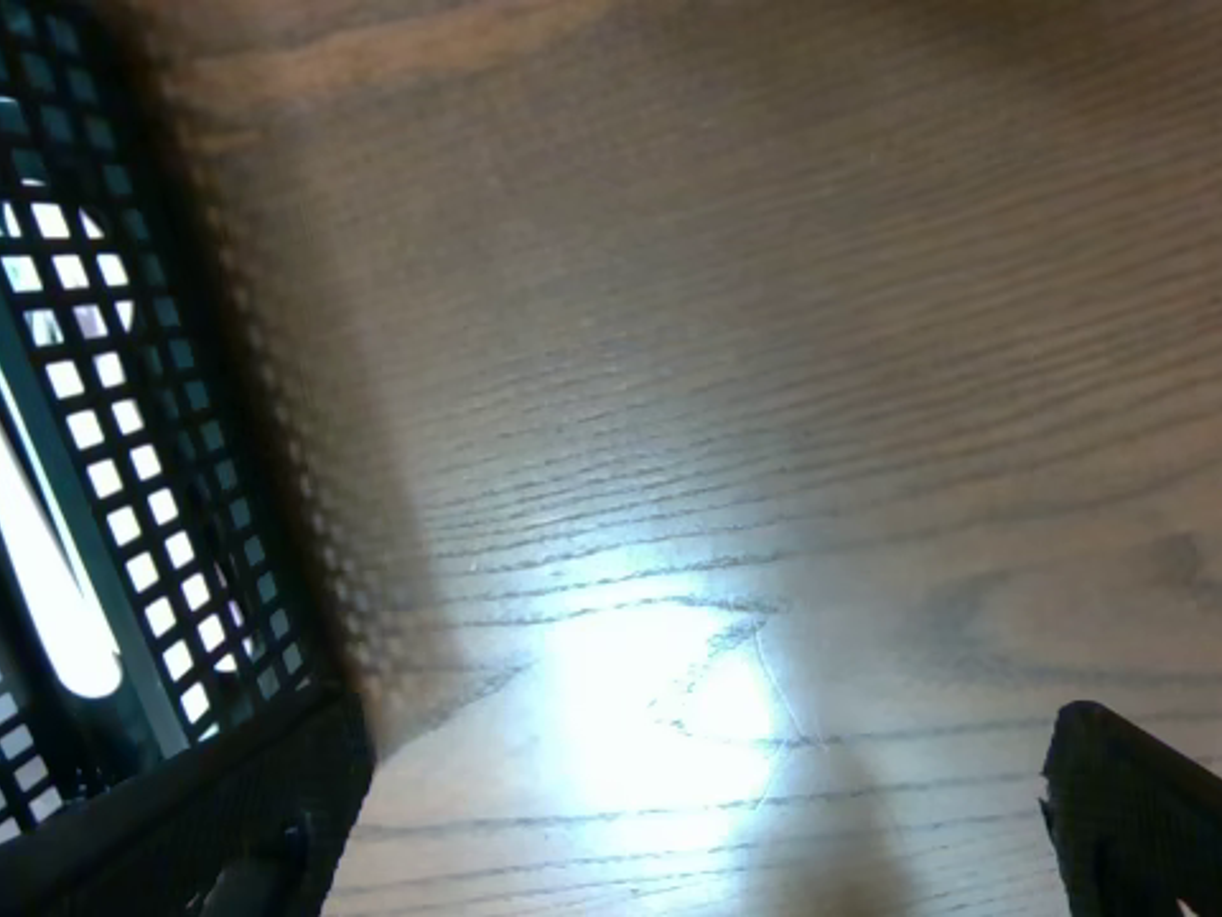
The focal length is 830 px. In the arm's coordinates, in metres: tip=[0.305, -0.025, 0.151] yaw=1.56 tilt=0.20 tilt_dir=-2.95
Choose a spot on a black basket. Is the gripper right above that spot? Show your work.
Black basket: pixel (31, 179)
Where the gripper would land: (724, 447)
Gap right in the picture ≈ -0.162 m
Gap up in the picture ≈ 0.073 m
Picture right, in the arm's axes = (cos(yaw), sin(yaw)) = (cos(1.56), sin(1.56)) = (0.011, 1.000)
Picture up, in the arm's axes = (-sin(yaw), cos(yaw)) = (-1.000, 0.011)
Move = gap right × picture right + gap up × picture up = -0.162 × (0.011, 1.000) + 0.073 × (-1.000, 0.011) = (-0.075, -0.161) m
New position = tip + move = (0.305, -0.025) + (-0.075, -0.161) = (0.230, -0.186) m
Length of the move = √((-0.075)² + (-0.161)²) = 0.178 m
Lined up (within 0.02 m)? 0.178 ≥ 0.02, so no
